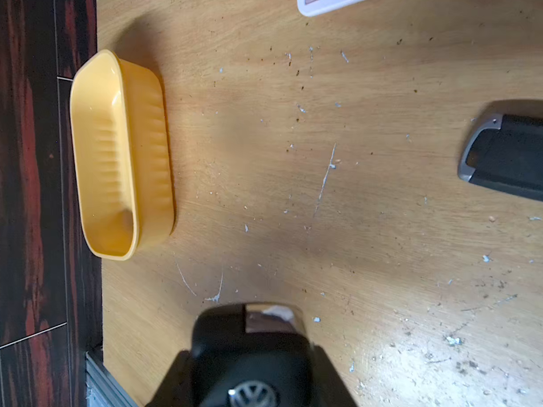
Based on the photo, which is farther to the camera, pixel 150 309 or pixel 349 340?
pixel 150 309

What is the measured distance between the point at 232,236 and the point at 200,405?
0.844 feet

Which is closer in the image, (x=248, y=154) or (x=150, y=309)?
(x=248, y=154)

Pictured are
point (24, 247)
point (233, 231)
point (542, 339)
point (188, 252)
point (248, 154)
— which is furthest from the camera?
point (24, 247)

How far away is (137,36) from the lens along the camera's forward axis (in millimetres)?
407

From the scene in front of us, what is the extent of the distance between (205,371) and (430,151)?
199 mm

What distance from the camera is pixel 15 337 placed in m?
0.511

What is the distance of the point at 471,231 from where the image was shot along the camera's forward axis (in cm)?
20.5

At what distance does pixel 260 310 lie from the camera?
8.2 centimetres

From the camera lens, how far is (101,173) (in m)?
0.432

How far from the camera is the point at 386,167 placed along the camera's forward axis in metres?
0.230

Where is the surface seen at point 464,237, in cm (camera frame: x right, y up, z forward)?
(12.3, -2.0, 20.8)

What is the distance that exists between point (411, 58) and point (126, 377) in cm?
61.3

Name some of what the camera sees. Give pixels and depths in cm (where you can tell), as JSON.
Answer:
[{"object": "yellow storage box", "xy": [123, 152]}, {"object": "black car key", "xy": [252, 374], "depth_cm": 7.5}]

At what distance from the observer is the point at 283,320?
0.081 metres

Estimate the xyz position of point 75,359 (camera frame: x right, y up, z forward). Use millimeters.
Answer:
(-424, -314, 609)

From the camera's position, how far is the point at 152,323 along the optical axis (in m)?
0.451

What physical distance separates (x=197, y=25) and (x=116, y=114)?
0.201 m
